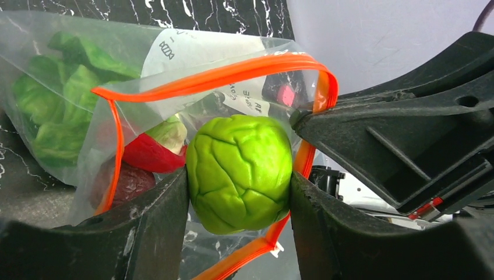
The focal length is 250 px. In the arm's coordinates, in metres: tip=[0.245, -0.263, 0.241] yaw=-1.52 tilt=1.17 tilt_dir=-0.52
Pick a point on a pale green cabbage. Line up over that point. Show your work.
Pale green cabbage: pixel (239, 173)
Where the gripper would land: (88, 159)
Error right in the picture: about -0.025 m (as if seen from straight overhead; perspective puts the point's pixel right of the landing spot)
Error up in the picture: about 0.003 m
Picture right, in the arm's axes = (cos(yaw), sin(yaw)) = (cos(-1.52), sin(-1.52)) = (0.051, -0.999)
Picture up, in the arm's axes = (-sin(yaw), cos(yaw)) = (0.999, 0.051)
Move = error right * picture right + error up * picture up = -0.025 * (0.051, -0.999) + 0.003 * (0.999, 0.051) = (0.002, 0.025) m
Goal = tip + move = (0.245, -0.263) + (0.002, 0.025) = (0.247, -0.238) m
Length of the move = sqrt(0.002^2 + 0.025^2) = 0.025 m
Lined up already (within 0.02 m)? 0.025 >= 0.02, so no
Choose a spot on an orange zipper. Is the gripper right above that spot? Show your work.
Orange zipper: pixel (210, 77)
Where the gripper would land: (88, 159)
Error right in the picture: about -0.036 m (as if seen from straight overhead; perspective puts the point's pixel right of the landing spot)
Error up in the picture: about 0.047 m
Picture right, in the arm's axes = (cos(yaw), sin(yaw)) = (cos(-1.52), sin(-1.52)) = (0.051, -0.999)
Picture up, in the arm's axes = (-sin(yaw), cos(yaw)) = (0.999, 0.051)
Move = error right * picture right + error up * picture up = -0.036 * (0.051, -0.999) + 0.047 * (0.999, 0.051) = (0.045, 0.038) m
Goal = tip + move = (0.245, -0.263) + (0.045, 0.038) = (0.290, -0.225) m
Length of the move = sqrt(0.045^2 + 0.038^2) = 0.059 m
Lined up (within 0.02 m)? 0.059 >= 0.02, so no
